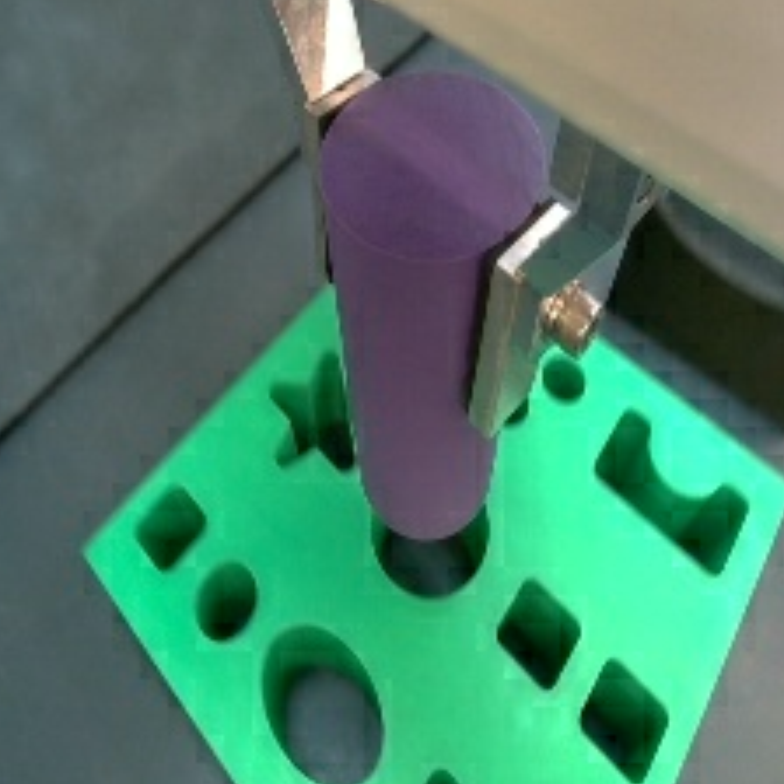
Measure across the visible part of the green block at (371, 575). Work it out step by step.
Real span ≈ 24.8 cm
Edges: (145, 484), (703, 710)
Apparent span = √((703 - 145)² + (710 - 484)²) = 602 px
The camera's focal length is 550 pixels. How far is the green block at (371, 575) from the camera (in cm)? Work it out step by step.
Depth = focal length × real span / apparent span = 550 × 24.8 / 602 = 22.7 cm
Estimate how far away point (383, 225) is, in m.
0.111
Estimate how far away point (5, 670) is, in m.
0.272
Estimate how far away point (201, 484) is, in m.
0.257
